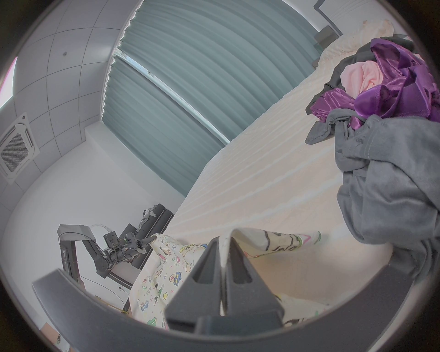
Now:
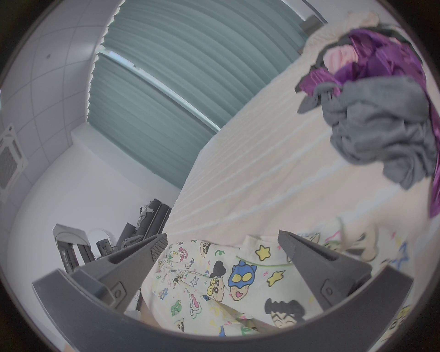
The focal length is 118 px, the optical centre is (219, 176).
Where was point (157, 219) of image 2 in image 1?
[159, 224]
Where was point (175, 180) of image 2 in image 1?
[181, 187]
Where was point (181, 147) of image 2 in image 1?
[189, 155]
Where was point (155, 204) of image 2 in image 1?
[159, 209]
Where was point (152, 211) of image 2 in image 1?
[155, 215]
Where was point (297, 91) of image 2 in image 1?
[308, 112]
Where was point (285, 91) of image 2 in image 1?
[295, 110]
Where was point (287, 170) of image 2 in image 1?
[279, 221]
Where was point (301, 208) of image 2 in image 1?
[280, 276]
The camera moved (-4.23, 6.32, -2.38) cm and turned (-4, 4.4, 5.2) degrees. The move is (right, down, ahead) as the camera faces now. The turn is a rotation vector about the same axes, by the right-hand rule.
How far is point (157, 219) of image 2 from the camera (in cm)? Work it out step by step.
In image 1: (159, 224)
Lens distortion: too large to triangulate
Depth ≈ 186.9 cm
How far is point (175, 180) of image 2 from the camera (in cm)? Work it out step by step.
In image 1: (181, 187)
Lens distortion: small
With the camera's turn undone = (181, 187) rotated by (4, -4.4, -5.2) degrees = (172, 183)
Parallax in x = 172 − 175 = -3 px, too small to triangulate
Depth ≈ 240.6 cm
